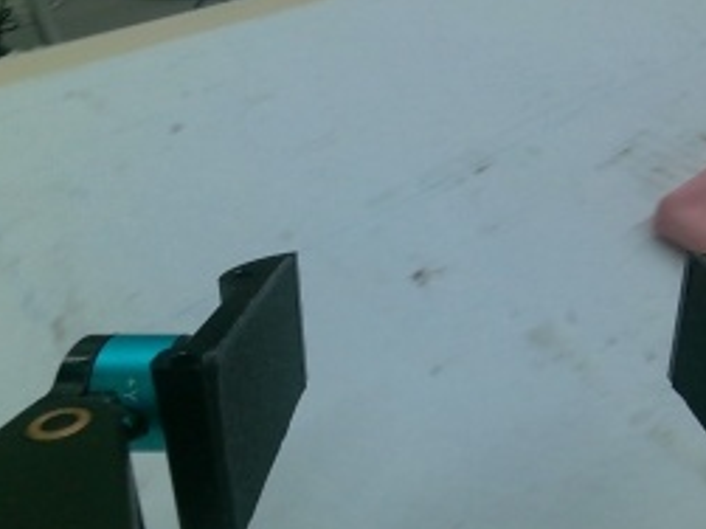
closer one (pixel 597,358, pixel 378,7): pixel 597,358
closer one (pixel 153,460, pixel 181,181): pixel 153,460
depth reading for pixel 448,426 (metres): 0.186
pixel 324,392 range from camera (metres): 0.199
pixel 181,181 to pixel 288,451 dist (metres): 0.147
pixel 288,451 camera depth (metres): 0.184
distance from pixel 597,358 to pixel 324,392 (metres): 0.094
